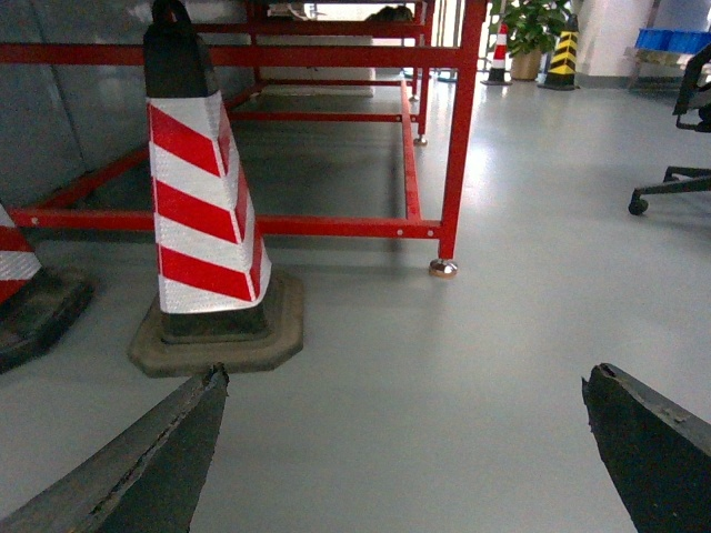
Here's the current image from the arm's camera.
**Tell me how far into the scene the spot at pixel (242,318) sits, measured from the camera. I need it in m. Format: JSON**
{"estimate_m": 0.941}

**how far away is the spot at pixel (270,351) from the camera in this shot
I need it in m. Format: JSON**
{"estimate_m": 0.930}

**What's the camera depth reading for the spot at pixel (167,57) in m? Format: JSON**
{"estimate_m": 0.733}

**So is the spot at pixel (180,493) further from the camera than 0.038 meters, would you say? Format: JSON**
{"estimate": true}

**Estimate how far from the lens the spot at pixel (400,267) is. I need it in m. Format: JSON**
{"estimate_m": 1.283}

